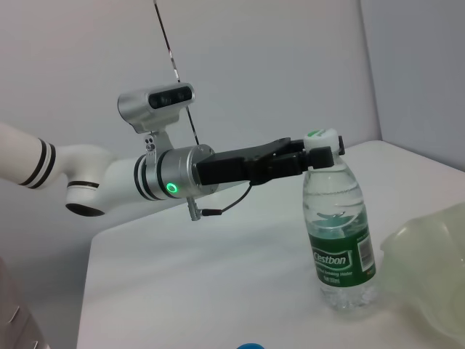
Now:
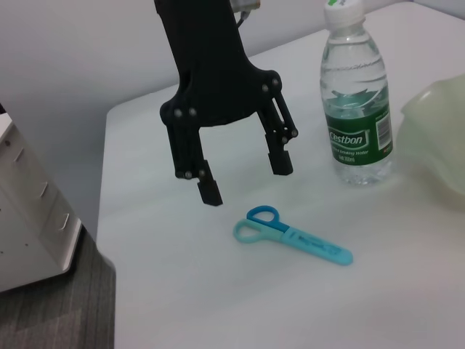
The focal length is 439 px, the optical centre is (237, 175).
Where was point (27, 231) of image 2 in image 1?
out of view
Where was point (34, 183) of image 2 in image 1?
[4, 307]
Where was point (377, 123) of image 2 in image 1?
[359, 244]
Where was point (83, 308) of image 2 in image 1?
out of view
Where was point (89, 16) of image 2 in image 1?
[84, 142]
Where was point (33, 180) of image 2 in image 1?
[3, 304]
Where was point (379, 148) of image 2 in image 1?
[362, 270]
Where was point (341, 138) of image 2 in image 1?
[325, 258]
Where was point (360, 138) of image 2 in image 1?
[344, 258]
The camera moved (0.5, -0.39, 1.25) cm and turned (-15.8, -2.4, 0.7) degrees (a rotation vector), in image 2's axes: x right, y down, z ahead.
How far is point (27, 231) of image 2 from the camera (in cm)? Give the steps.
In image 1: out of view, so can't triangulate
Estimated depth ≈ 152.9 cm
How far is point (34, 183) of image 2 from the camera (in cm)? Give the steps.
In image 1: (4, 307)
Lens distortion: small
Without the rotation = (4, 307) rotated by (15.8, 2.4, -0.7) degrees = (37, 183)
Disparity in x = 37 - 34 = 3 px, too small to triangulate
Estimated depth ≈ 163.9 cm
